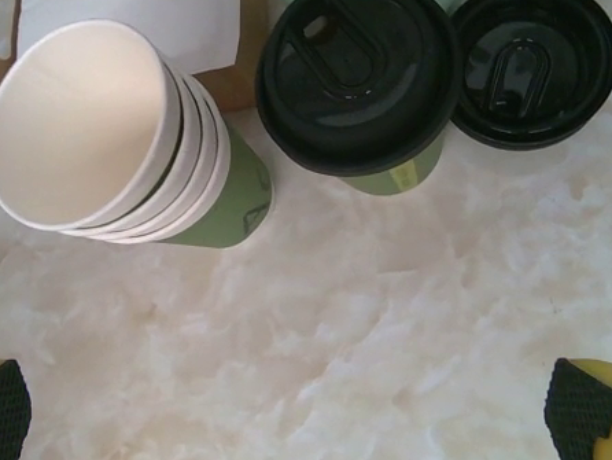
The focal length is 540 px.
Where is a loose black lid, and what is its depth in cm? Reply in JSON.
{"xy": [528, 61], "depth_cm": 29.5}
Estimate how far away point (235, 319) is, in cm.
33.6
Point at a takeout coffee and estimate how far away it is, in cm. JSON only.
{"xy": [357, 76], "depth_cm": 21.7}
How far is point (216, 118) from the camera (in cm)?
24.7
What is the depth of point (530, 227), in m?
0.295
